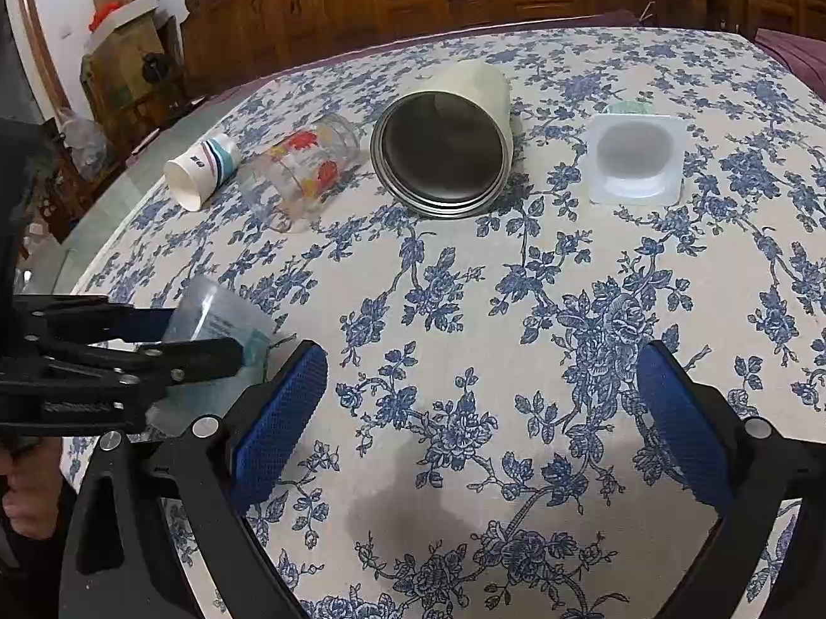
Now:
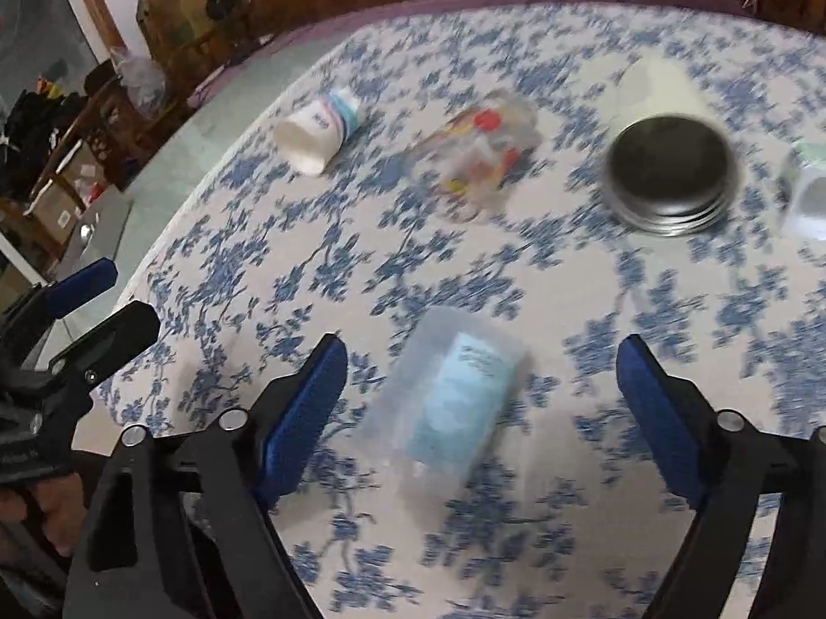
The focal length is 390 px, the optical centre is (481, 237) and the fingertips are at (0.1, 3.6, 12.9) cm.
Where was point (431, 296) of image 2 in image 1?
[250, 292]
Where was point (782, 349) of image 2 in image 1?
[581, 312]
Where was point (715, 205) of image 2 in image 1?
[497, 179]
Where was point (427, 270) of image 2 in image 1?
[252, 272]
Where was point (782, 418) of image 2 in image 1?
[577, 387]
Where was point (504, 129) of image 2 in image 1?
[318, 146]
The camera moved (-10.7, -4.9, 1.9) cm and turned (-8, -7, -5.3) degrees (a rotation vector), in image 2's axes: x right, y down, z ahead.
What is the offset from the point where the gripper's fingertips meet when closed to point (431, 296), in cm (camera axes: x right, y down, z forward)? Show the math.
In image 1: (250, 292)
Lens distortion: too large to triangulate
Depth by eye ≈ 25.1 cm
Right of the camera = (x - centre x) * depth / focal length = (431 - 481) * 25.1 / 390 = -3.2 cm
Down from the camera = (y - centre y) * depth / focal length = (296 - 237) * 25.1 / 390 = 3.8 cm
From the fingertips = (right, down, depth) - fingertips = (-3.2, 3.8, 25.1) - (0.1, 3.6, 12.9) = (-3.3, 0.2, 12.2) cm
Is that point where the fingertips would close? no
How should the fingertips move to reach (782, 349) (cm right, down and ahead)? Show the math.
In image 1: (581, 312)
Lens distortion: too large to triangulate
Depth by eye ≈ 17.3 cm
Right of the camera ≈ 17.8 cm
Down from the camera ≈ 6.7 cm
From the fingertips = (right, down, depth) - fingertips = (17.8, 6.7, 17.3) - (0.1, 3.6, 12.9) = (17.7, 3.1, 4.4) cm
Is that point where the fingertips would close? no
